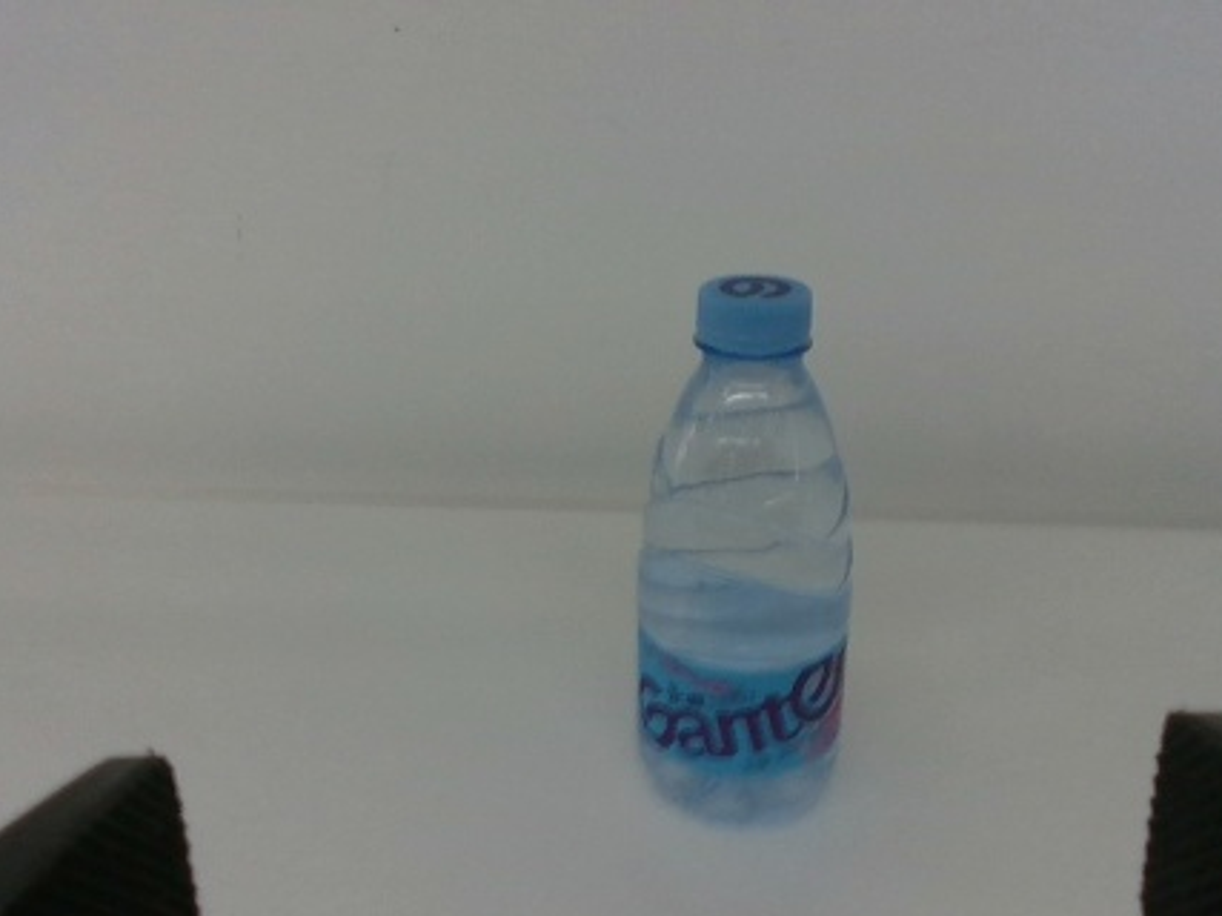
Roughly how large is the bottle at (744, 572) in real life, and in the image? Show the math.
True size ≈ 16.2 cm
Opposite edges: (744, 276), (744, 820)
Size in pixels = 820 - 276 = 544 px
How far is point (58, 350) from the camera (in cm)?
64.9
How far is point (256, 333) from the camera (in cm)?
63.9
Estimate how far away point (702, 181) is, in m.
0.589
